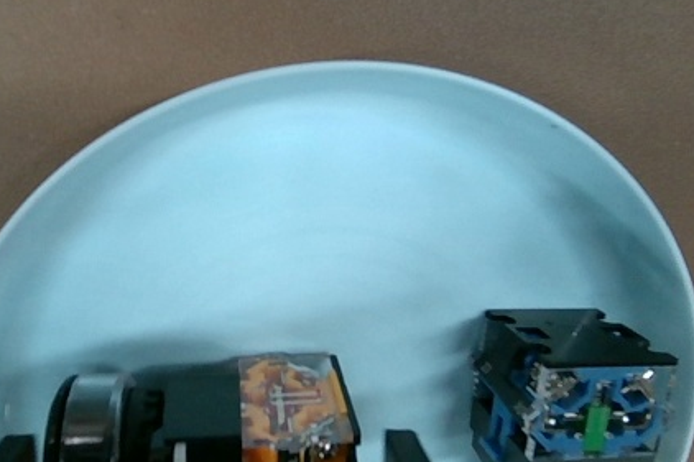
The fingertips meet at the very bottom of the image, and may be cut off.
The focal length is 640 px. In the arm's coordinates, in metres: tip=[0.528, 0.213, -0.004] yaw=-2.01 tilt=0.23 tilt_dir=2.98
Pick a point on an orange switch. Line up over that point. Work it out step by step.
Orange switch: pixel (208, 457)
Going straight down, the gripper lands at: (213, 450)
Error right in the image ≈ 0.000 m
Error up in the image ≈ 0.022 m
Image right, in the arm's axes = (cos(yaw), sin(yaw)) = (cos(-2.01), sin(-2.01)) = (-0.425, -0.905)
Image up, in the arm's axes = (-sin(yaw), cos(yaw)) = (0.905, -0.425)
Move = error right × image right + error up × image up = 0.000 × (-0.425, -0.905) + 0.022 × (0.905, -0.425) = (0.020, -0.009) m
New position = tip + move = (0.528, 0.213) + (0.020, -0.009) = (0.548, 0.204) m
Length of the move = √(0.020² + (-0.009)²) = 0.022 m
Lined up before moving (within 0.02 m)? 0.022 ≥ 0.02, so no
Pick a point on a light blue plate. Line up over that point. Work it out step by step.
Light blue plate: pixel (282, 186)
Going straight down, the gripper lands at: (213, 450)
Error right in the image ≈ 0.018 m
Error up in the image ≈ 0.069 m
Image right, in the arm's axes = (cos(yaw), sin(yaw)) = (cos(-2.01), sin(-2.01)) = (-0.425, -0.905)
Image up, in the arm's axes = (-sin(yaw), cos(yaw)) = (0.905, -0.425)
Move = error right × image right + error up × image up = 0.018 × (-0.425, -0.905) + 0.069 × (0.905, -0.425) = (0.055, -0.046) m
New position = tip + move = (0.528, 0.213) + (0.055, -0.046) = (0.583, 0.167) m
Length of the move = √(0.055² + (-0.046)²) = 0.072 m
Lined up before moving (within 0.02 m)? 0.072 ≥ 0.02, so no
